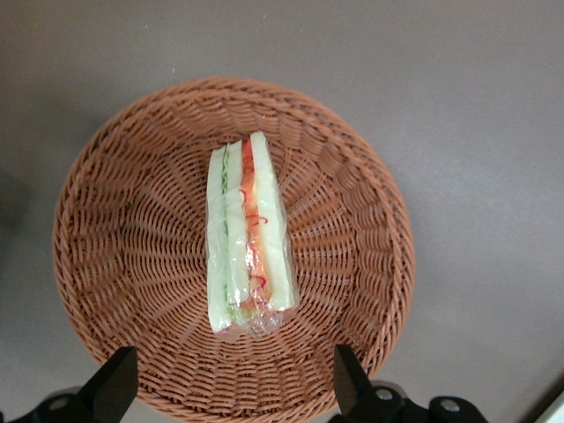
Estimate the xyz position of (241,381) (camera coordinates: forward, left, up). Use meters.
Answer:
(0.309, 0.039, -0.150)

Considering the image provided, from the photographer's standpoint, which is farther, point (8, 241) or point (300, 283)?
point (8, 241)

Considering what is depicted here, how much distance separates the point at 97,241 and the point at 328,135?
0.22 metres

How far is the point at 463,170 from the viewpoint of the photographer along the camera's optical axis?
0.971ft

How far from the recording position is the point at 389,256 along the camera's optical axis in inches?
10.43

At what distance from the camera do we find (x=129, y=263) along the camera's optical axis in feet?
1.04

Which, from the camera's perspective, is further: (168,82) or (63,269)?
(168,82)

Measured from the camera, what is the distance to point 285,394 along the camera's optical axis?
0.30 meters

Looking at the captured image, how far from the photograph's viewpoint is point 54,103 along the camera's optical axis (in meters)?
0.31

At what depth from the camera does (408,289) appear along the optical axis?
260 millimetres

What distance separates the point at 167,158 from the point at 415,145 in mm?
215

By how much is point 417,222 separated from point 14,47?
39.4 centimetres

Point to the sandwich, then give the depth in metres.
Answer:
(249,238), 0.243 metres

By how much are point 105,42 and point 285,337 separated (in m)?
0.31

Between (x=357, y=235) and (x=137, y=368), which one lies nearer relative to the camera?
(x=137, y=368)

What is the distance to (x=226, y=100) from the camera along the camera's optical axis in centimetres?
25.3

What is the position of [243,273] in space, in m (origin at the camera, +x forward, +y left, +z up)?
(0.240, 0.029, -0.040)

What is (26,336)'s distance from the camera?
1.151ft
